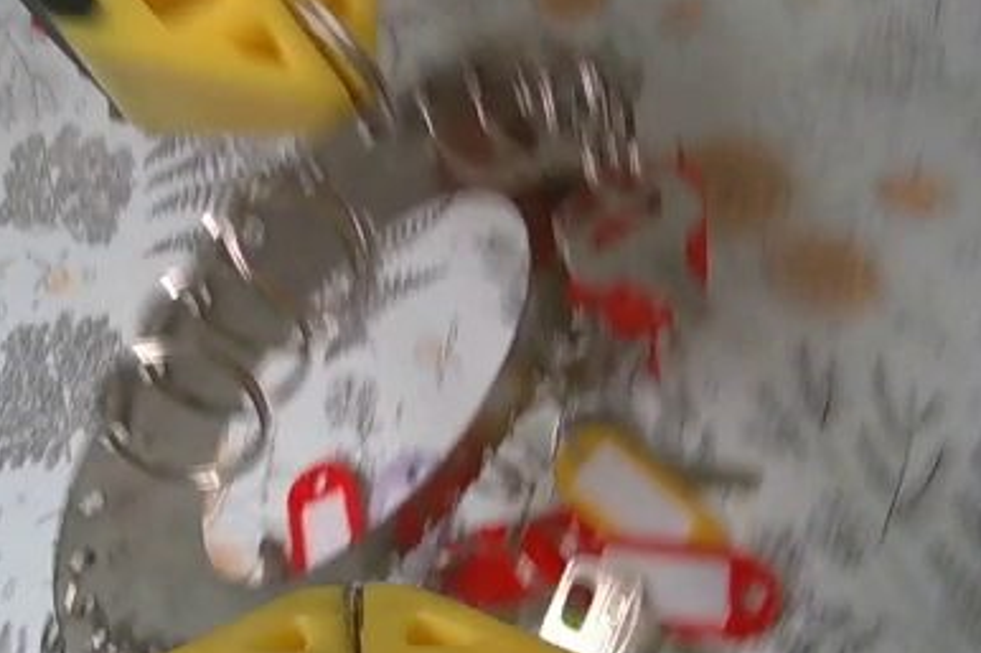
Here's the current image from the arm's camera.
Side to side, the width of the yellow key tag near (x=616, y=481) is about 0.9 inches.
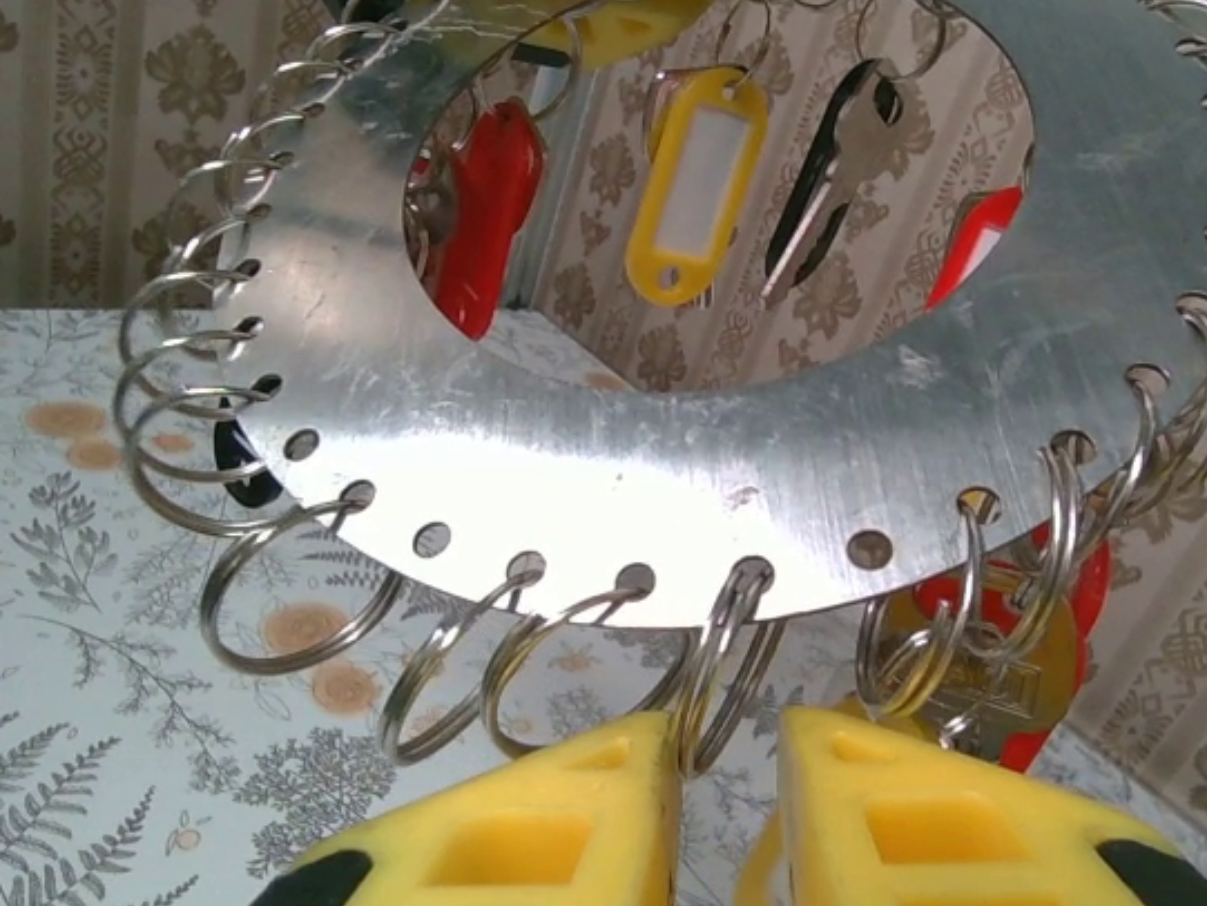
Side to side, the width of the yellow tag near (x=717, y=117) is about 0.8 inches.
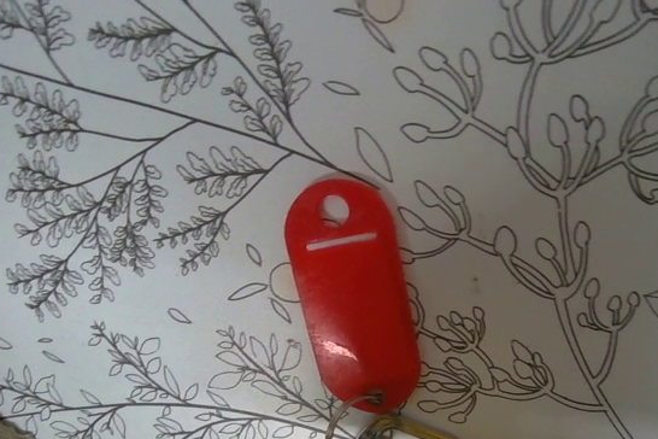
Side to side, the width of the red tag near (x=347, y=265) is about 0.9 inches.
